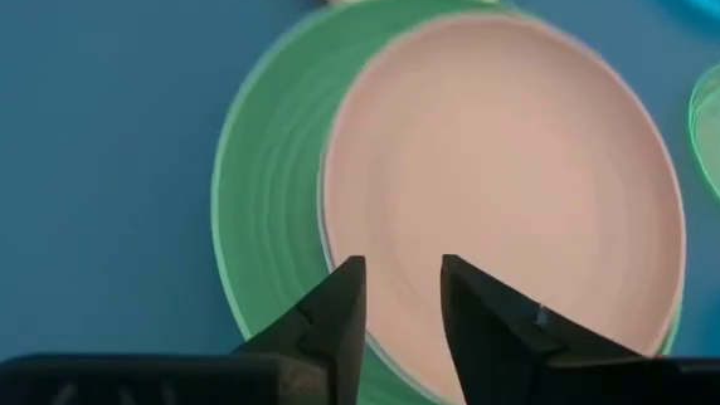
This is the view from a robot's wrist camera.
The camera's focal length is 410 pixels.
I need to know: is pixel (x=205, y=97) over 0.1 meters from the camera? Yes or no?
Yes.
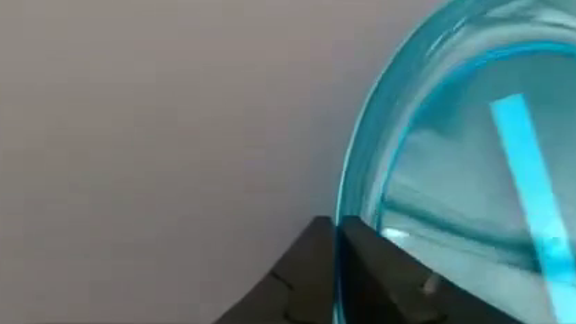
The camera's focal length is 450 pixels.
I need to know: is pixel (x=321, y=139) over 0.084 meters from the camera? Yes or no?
Yes.
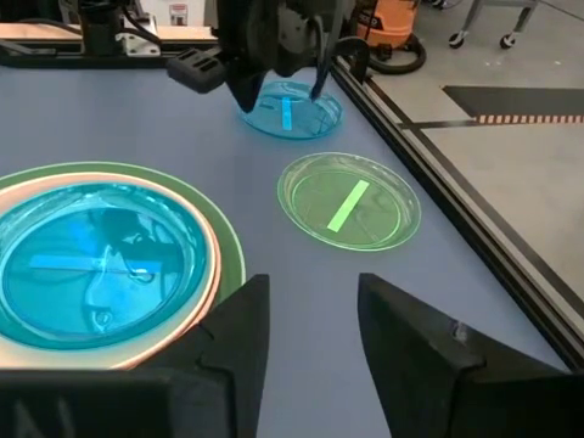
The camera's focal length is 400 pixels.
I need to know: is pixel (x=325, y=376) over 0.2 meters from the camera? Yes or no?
Yes.
